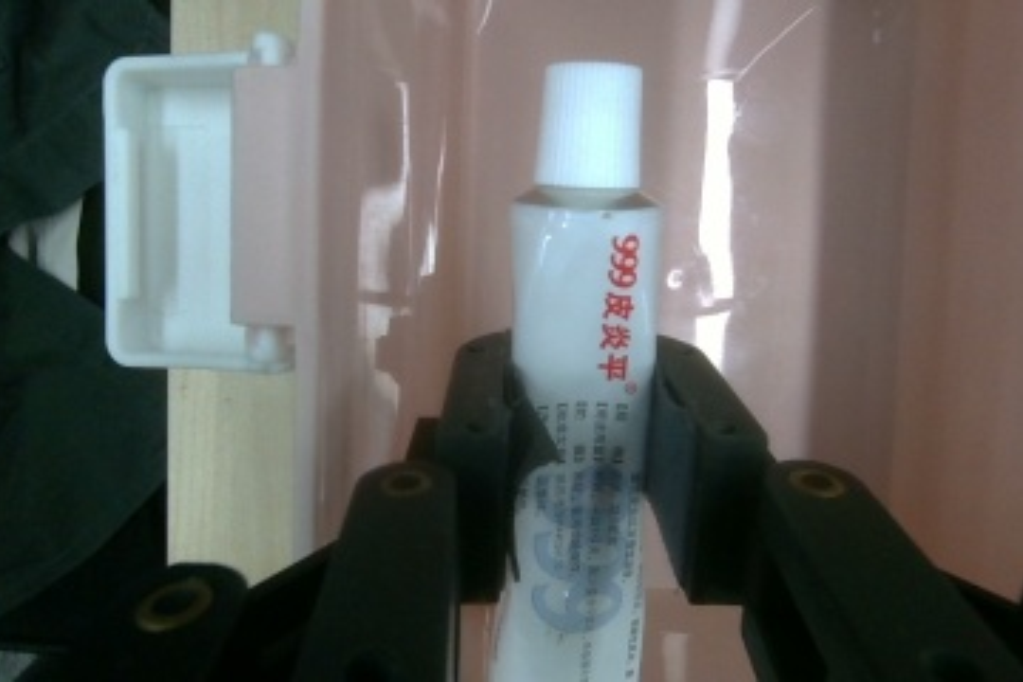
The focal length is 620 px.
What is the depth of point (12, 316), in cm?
28.0
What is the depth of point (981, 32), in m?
0.172
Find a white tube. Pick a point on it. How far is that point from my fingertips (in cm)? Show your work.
Where the fingertips would meet: pixel (565, 376), depth ≈ 11.2 cm
White tube: pixel (583, 328), depth ≈ 8.7 cm
Ahead = object depth - fingertip depth = 8.7 - 11.2 = -2.5 cm
Right of the fingertips ≈ 0.1 cm
Down from the fingertips ≈ -0.8 cm
Total distance = √(ahead² + right² + down²) = √((-2.5)² + 0.1² + (-0.8)²) = 2.6 cm
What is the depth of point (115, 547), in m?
0.308
